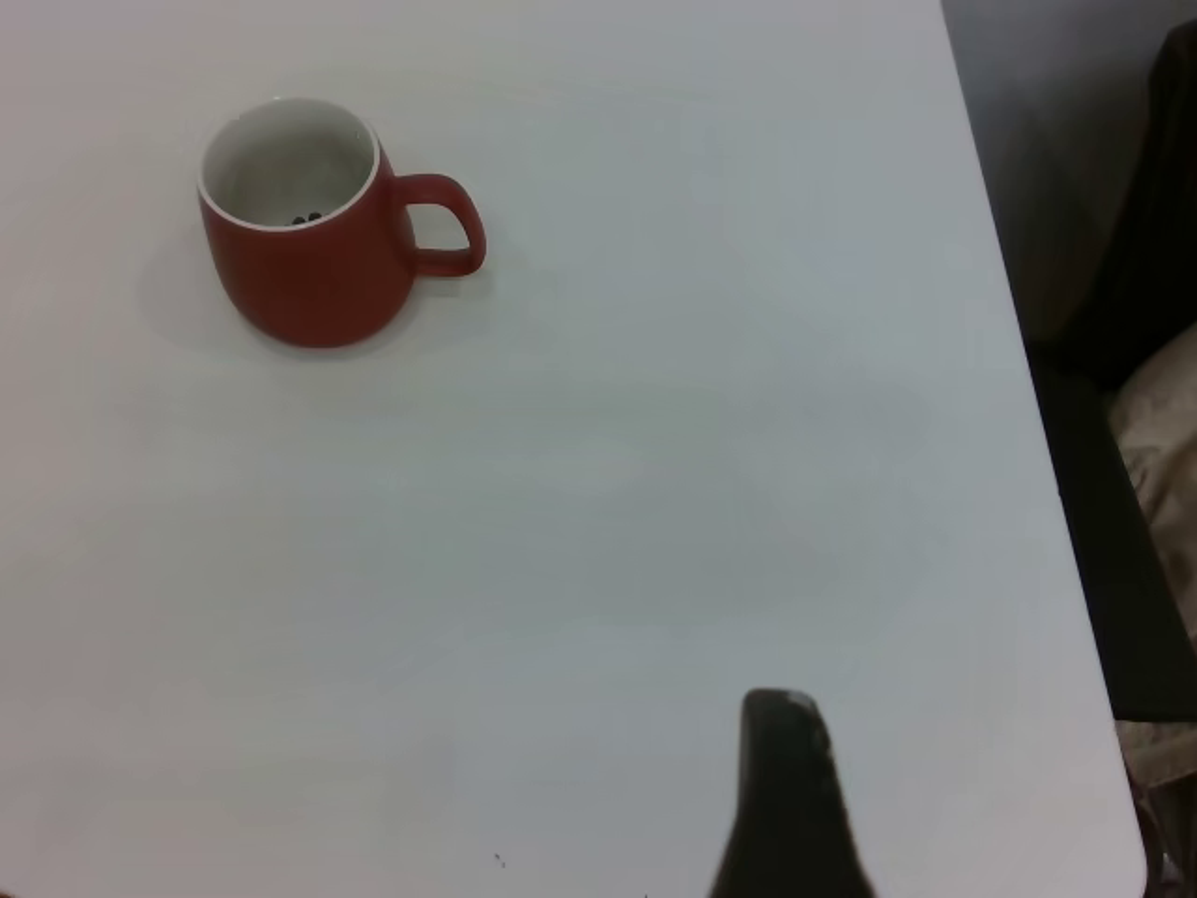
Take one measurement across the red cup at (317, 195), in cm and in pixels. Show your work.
Real span: about 11.2 cm
Edge pixels: (262, 106), (392, 316)
Span in pixels = sqrt((392 - 262)^2 + (316 - 106)^2) = 247 px
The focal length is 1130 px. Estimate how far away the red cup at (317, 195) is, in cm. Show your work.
Depth = focal length * real span / span in pixels = 1130 * 11.2 / 247 = 51.2 cm
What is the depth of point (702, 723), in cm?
47.5
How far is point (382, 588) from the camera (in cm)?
49.8
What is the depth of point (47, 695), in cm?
47.3
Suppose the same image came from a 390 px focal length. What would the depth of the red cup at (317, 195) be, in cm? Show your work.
Depth = focal length * real span / span in pixels = 390 * 11.2 / 247 = 17.7 cm
